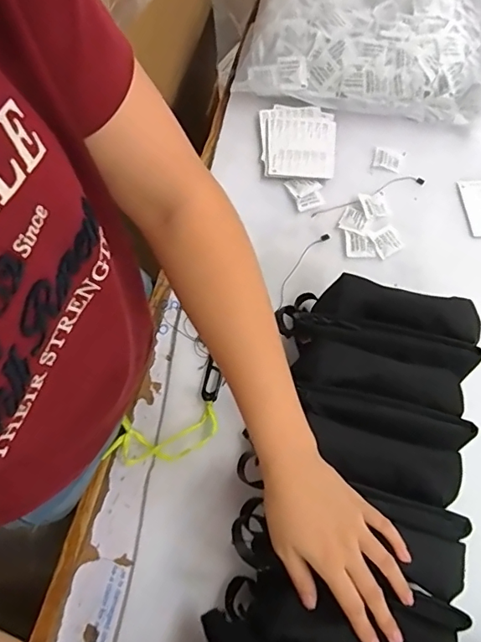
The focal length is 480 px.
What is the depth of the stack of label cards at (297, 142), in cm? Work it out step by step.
Edges: (260, 141), (336, 141)
Actual span ≈ 10.7 cm
Apparent span = 336 − 260 = 76 px
Distance = focal length × actual span ÷ apparent span = 480 × 10.7 ÷ 76 = 67.6 cm
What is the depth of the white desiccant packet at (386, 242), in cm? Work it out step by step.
Edges: (380, 228), (393, 254)
Actual span ≈ 3.8 cm
Apparent span = √((393 − 380)² + (254 − 228)²) = 29 px
Distance = focal length × actual span ÷ apparent span = 480 × 3.8 ÷ 29 = 62.9 cm
